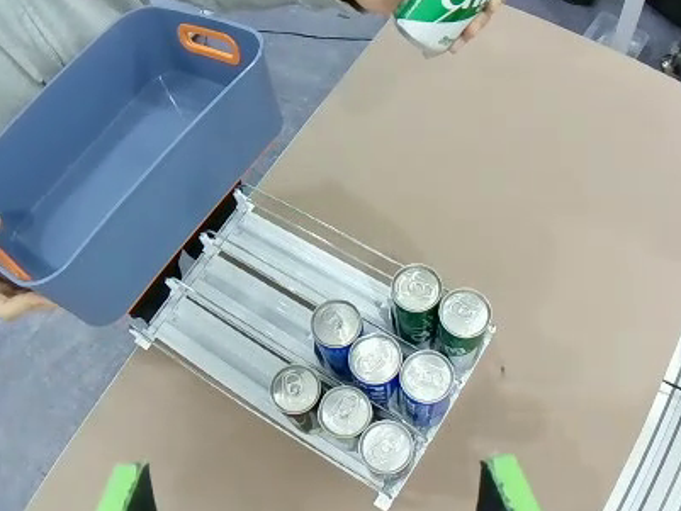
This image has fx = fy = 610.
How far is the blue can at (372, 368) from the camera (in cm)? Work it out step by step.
Real size ≈ 4.5 cm
Endpoints: (351, 365), (398, 373)
Apparent size = √((398 - 351)² + (373 - 365)²) = 48 px
Distance from the camera = focal length · real size / apparent size = 610 · 4.5 / 48 = 57.2 cm
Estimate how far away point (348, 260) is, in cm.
77.7
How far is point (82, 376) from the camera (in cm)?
173.4
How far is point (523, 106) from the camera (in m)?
0.841
